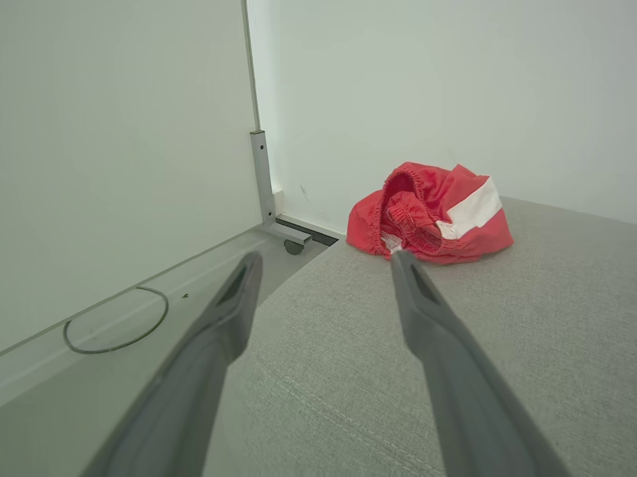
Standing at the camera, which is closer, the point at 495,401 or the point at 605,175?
the point at 495,401

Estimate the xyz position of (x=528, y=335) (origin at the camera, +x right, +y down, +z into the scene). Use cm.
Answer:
(18.5, 8.6, 27.6)

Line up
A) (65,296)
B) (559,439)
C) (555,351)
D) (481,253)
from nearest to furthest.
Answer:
(559,439), (555,351), (481,253), (65,296)

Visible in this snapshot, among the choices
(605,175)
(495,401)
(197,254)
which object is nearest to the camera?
(495,401)

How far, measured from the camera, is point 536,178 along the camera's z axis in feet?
2.191

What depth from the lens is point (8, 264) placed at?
609 mm

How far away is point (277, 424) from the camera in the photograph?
25.2cm

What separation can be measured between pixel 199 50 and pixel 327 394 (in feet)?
2.713

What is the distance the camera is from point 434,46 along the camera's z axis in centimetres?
70.1

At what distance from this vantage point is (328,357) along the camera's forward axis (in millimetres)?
290

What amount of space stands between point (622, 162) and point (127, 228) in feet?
3.399

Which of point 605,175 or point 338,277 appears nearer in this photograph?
point 338,277

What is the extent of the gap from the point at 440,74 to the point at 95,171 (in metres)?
0.769

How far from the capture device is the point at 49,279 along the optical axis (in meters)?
0.670

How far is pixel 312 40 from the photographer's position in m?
0.873

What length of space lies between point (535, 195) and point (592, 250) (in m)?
0.353

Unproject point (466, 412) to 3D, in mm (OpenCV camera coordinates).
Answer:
(30, 36, 64)

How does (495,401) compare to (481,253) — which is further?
(481,253)

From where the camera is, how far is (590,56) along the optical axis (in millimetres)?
552

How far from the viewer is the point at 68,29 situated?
58.3 cm

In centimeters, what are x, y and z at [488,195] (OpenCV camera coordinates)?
(20.2, -5.2, 38.5)

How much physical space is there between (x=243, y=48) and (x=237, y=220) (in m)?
0.473

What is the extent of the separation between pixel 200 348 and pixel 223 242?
0.957 meters
